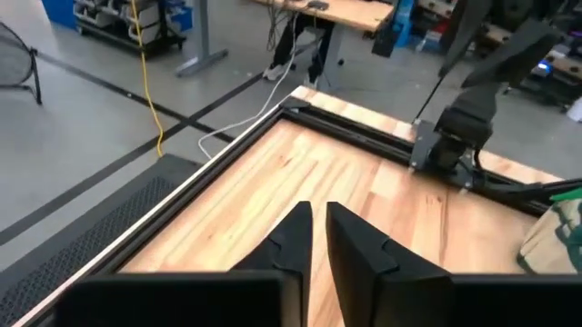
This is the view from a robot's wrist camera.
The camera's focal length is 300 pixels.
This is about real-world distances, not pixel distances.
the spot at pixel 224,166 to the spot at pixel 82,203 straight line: 130cm
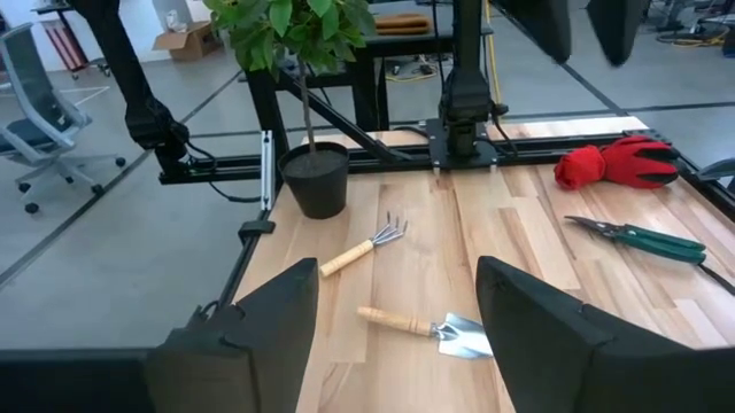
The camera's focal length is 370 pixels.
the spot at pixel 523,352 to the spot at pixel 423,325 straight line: 38cm
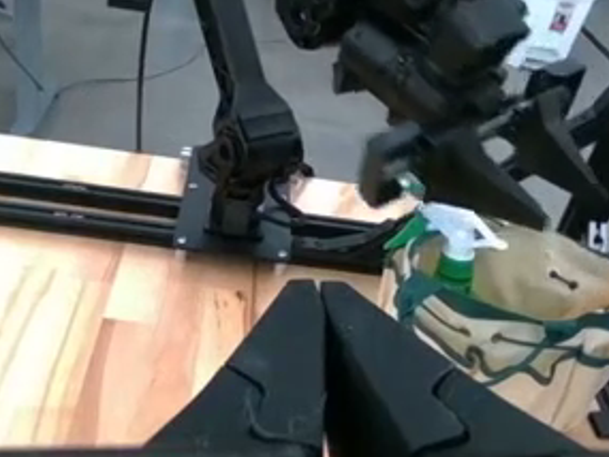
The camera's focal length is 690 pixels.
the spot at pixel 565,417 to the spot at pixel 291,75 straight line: 285cm
